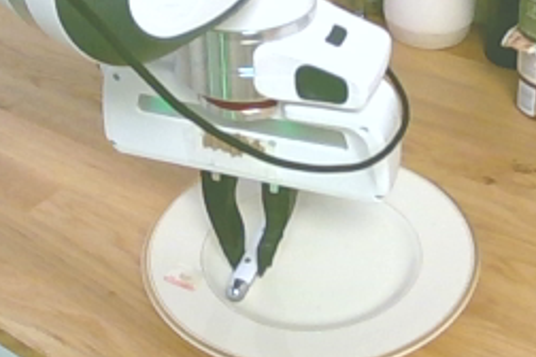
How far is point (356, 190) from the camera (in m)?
0.538
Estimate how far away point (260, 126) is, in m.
0.532
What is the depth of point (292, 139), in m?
0.528
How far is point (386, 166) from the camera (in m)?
0.516
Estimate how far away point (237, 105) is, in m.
0.508
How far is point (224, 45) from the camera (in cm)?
46.8
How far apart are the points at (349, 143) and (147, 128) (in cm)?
13.9
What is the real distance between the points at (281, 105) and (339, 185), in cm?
6.6
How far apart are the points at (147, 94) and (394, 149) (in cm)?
16.3
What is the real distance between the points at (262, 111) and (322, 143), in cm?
4.2
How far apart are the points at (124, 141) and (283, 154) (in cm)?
11.5
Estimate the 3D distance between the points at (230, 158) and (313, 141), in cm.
6.2
